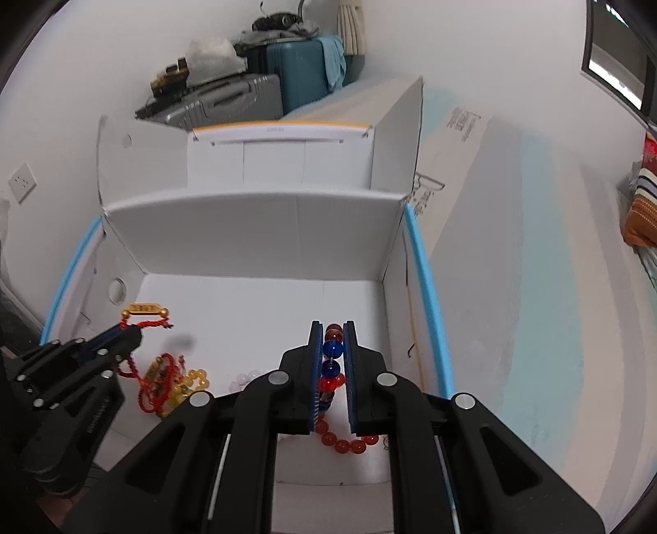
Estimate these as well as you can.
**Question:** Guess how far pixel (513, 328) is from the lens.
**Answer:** ~256 mm

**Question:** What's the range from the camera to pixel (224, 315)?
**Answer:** ~263 mm

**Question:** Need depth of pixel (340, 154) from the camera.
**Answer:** ~404 mm

